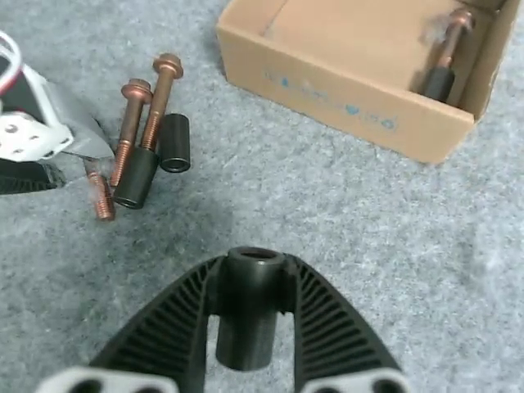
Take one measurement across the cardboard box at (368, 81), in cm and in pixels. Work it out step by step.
Real size: about 15.6 cm
Edge pixels: (229, 81), (493, 81)
Size in pixels = 493 - 229 = 264 px
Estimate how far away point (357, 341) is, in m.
0.087
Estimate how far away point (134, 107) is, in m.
0.236
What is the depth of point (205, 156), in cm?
23.2
